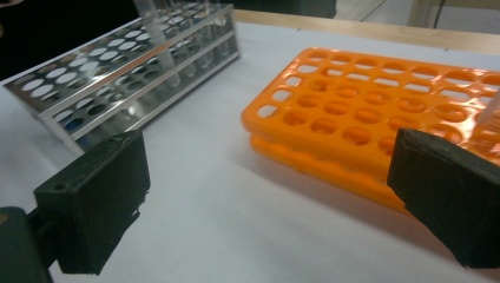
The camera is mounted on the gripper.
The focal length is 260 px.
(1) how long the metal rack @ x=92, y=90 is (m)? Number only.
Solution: 0.239
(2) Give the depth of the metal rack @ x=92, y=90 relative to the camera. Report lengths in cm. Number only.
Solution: 22.8
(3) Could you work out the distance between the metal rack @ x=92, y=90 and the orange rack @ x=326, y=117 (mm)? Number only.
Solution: 202
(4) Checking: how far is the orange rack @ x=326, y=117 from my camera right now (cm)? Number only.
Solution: 18.1
